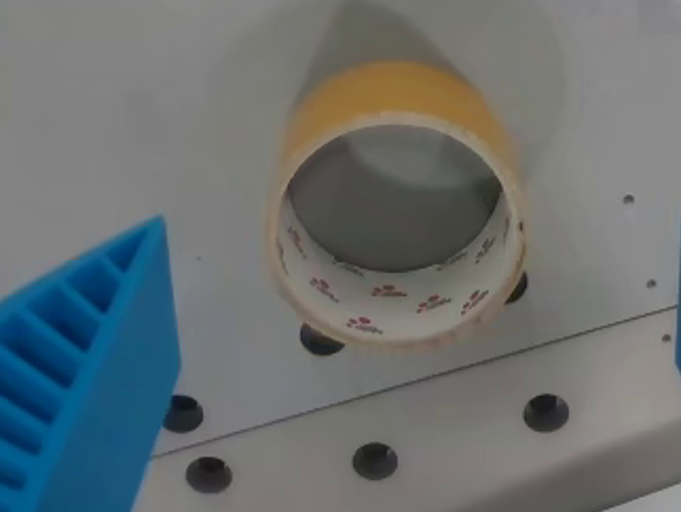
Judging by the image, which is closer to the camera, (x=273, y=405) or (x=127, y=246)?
(x=127, y=246)

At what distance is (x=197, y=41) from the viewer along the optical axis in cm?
43.3

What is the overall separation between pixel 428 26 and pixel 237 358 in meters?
0.148

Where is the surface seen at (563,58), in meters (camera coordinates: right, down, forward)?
(0.076, -0.068, 0.432)

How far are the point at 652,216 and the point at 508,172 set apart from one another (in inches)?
3.47

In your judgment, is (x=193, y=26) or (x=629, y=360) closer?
(x=193, y=26)

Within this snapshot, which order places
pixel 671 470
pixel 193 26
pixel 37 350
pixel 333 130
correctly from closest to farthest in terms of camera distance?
pixel 37 350, pixel 333 130, pixel 193 26, pixel 671 470

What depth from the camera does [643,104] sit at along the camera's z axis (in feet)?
1.442

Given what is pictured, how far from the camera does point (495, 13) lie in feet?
1.398

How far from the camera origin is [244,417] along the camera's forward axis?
502 mm

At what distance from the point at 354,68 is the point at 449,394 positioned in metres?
0.138

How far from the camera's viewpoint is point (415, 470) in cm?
51.1

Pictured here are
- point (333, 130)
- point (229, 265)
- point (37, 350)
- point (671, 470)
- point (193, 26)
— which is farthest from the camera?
point (671, 470)

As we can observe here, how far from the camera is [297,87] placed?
1.442 ft

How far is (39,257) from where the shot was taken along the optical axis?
473 mm

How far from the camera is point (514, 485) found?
20.21 inches

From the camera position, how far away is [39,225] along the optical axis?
1.532 ft

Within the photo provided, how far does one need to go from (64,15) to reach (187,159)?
63 mm

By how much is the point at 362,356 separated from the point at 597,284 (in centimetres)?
9.3

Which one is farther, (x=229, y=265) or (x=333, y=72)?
(x=229, y=265)

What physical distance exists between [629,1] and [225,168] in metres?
0.151

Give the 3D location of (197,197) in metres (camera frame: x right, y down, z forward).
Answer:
(-0.051, -0.021, 0.460)

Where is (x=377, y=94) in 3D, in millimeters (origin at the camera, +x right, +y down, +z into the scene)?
(12, -52, 405)
